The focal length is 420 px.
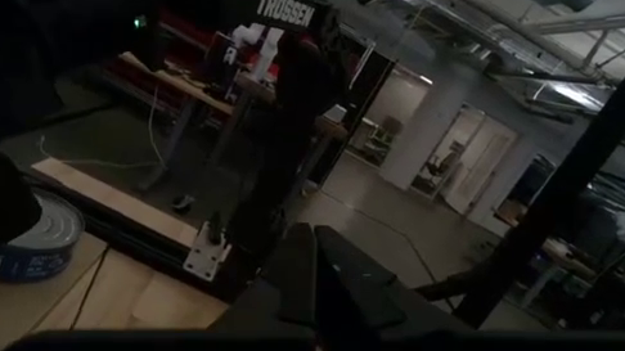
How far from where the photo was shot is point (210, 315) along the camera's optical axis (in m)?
0.61

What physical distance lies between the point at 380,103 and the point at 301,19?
518.8cm

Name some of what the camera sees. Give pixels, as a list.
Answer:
- blue-labelled tin (22, 238)

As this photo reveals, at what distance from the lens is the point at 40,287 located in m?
0.29

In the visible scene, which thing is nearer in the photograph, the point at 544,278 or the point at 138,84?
the point at 138,84

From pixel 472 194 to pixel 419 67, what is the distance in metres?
1.82

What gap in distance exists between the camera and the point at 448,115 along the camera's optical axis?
5.51m

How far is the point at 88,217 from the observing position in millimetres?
632

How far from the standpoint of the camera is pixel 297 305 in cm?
6.5

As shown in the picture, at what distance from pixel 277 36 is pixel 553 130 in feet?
14.70

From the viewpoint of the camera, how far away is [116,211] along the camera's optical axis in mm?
686

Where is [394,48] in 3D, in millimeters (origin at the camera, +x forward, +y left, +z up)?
(5300, -1012, 1595)

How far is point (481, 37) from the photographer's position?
17.311 feet

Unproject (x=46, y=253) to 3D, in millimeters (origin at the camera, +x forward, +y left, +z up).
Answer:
(285, 192, -57)

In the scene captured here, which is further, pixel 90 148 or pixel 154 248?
pixel 90 148

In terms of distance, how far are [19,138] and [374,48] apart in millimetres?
3906

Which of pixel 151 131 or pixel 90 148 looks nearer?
pixel 90 148

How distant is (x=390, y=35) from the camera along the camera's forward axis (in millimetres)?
5259
